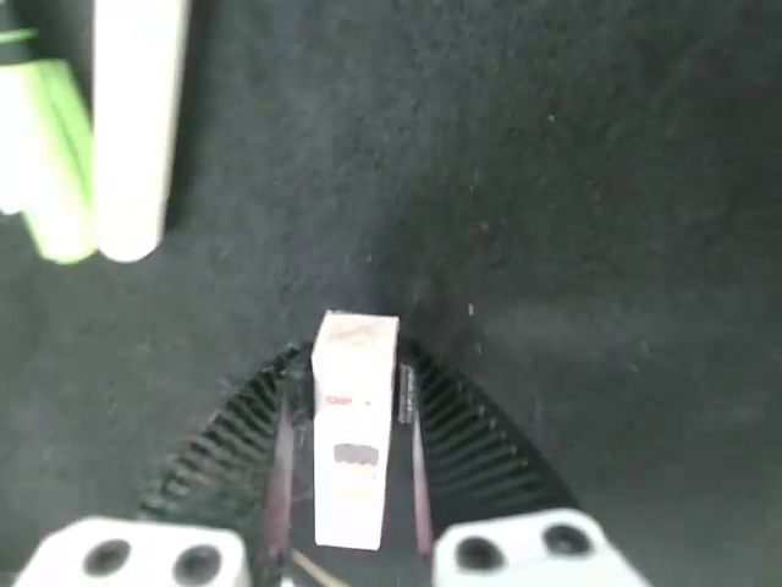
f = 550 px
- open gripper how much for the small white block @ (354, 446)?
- Just about 1.7 centimeters.
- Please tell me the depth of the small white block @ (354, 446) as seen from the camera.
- Roughly 12.7 centimeters.
